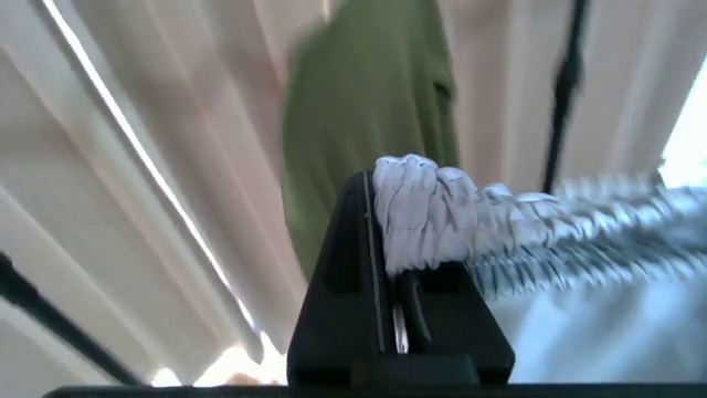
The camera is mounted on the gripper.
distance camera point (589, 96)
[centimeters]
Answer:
Looking through the camera, point (589, 96) is about 81.6 cm away.
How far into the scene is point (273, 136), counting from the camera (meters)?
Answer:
Seen from the camera, point (273, 136) lies at a depth of 0.665 m.
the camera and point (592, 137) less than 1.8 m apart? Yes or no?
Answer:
yes
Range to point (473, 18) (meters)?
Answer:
The range from the camera to point (473, 18) is 0.638 m.
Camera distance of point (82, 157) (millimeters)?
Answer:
From the lens, point (82, 157) is about 579 mm away.
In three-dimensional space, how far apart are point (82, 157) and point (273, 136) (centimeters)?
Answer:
Straight-line distance, point (82, 157) to point (273, 136): 31.0 cm.
